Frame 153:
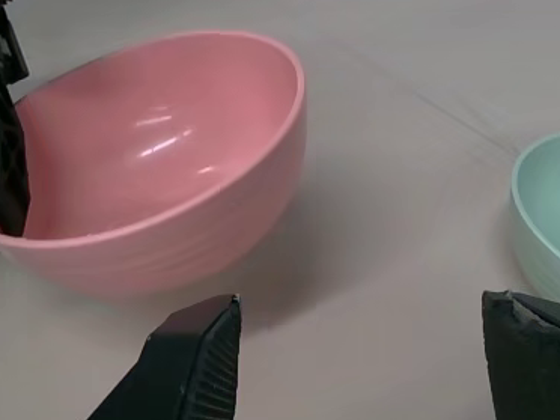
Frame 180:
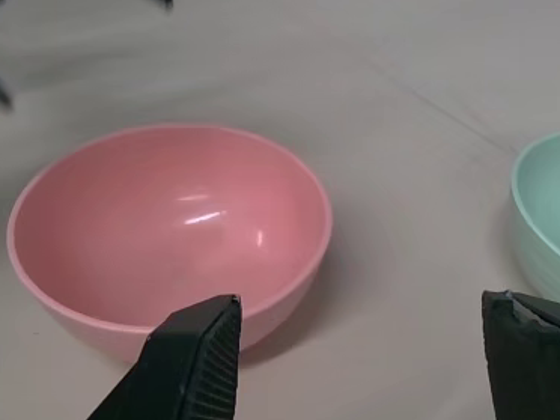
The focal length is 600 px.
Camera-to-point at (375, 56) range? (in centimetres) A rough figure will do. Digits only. 47
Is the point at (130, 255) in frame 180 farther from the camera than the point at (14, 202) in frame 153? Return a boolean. true
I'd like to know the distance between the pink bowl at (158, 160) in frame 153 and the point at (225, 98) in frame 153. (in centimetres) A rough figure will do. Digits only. 4
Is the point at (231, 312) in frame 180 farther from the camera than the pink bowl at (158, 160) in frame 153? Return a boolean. false
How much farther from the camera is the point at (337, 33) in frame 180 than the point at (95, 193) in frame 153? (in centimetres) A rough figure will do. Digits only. 22
